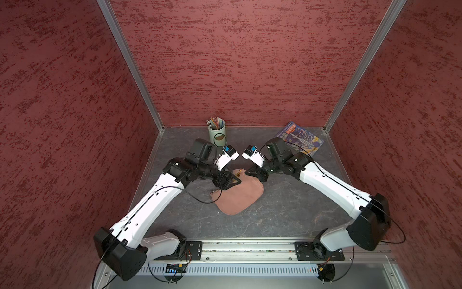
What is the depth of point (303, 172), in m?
0.539
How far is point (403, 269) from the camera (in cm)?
71.0
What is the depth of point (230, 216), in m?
0.840
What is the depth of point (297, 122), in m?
1.234
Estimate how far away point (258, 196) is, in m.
0.796
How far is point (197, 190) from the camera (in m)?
0.931
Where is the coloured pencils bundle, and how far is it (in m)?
(214, 121), 1.065 m
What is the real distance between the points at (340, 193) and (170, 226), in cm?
73.4
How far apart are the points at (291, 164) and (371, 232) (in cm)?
25.2
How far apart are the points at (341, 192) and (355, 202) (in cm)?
3.7
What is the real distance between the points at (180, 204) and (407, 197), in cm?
98.6
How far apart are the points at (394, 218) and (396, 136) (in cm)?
34.8
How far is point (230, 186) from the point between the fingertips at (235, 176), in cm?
6.8
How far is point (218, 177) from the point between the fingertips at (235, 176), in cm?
10.4
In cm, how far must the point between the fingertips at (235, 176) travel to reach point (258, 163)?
10.5
